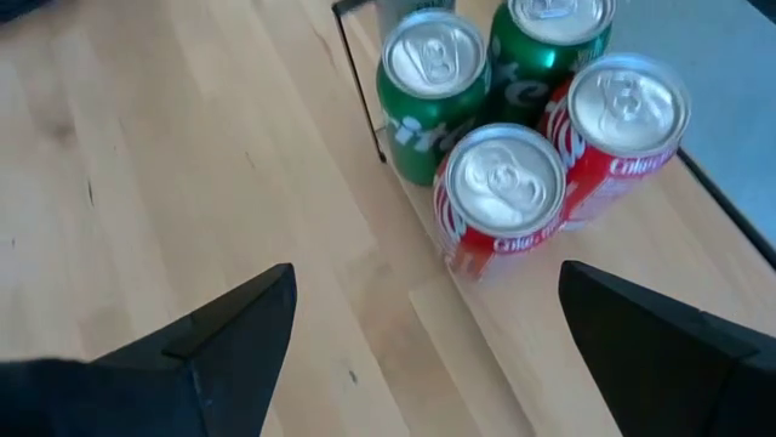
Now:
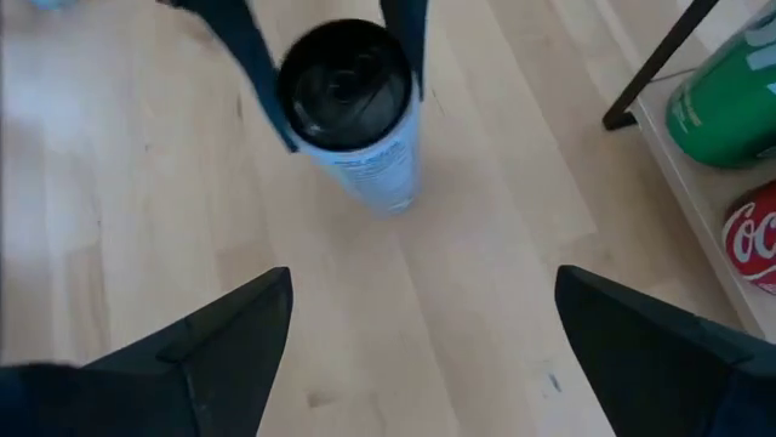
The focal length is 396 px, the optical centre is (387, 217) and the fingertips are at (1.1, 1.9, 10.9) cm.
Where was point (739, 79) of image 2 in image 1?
[397, 146]
